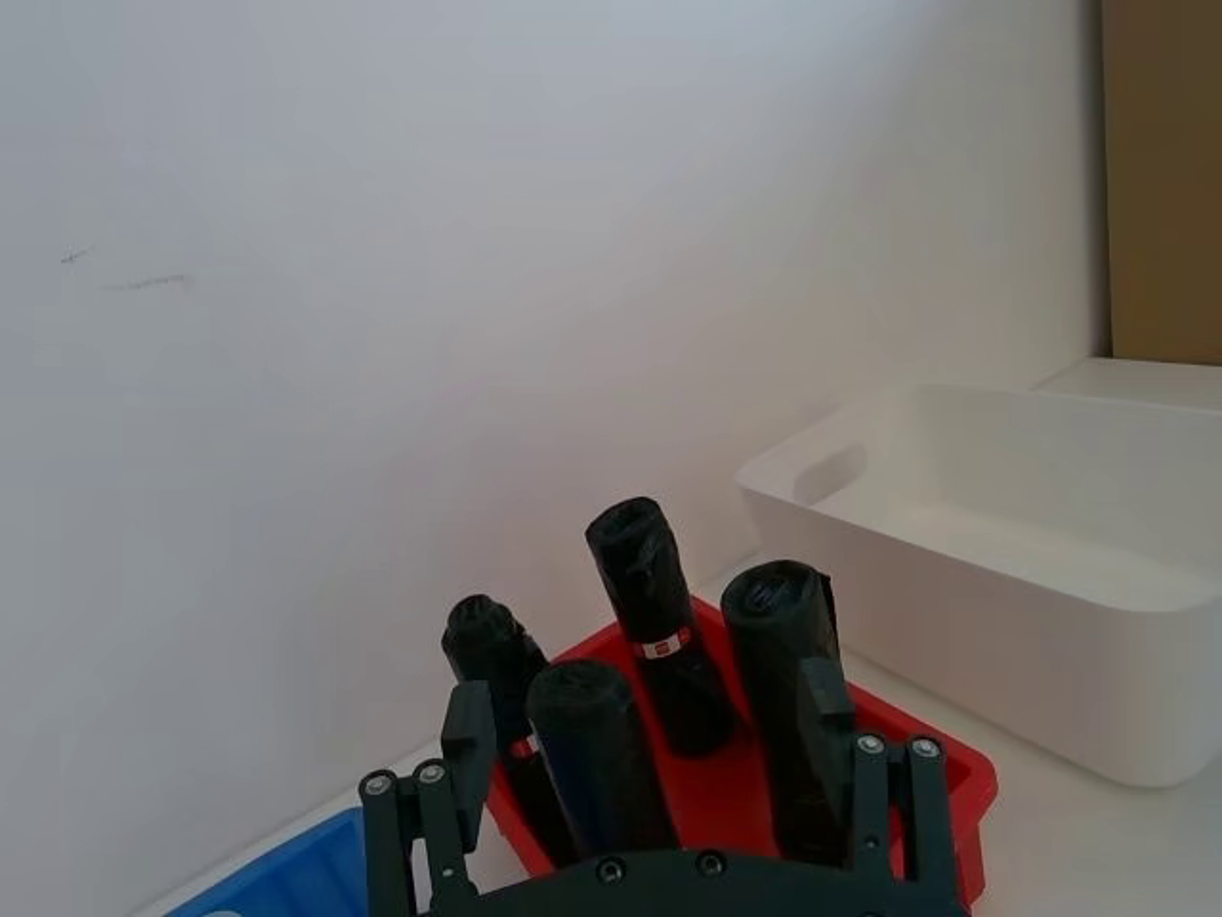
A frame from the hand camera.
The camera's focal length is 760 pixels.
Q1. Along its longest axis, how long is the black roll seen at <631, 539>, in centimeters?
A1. 15.9cm

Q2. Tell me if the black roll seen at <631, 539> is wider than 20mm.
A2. yes

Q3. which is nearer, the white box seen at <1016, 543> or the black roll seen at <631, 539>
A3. the black roll

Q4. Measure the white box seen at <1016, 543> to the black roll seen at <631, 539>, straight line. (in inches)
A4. 12.9in

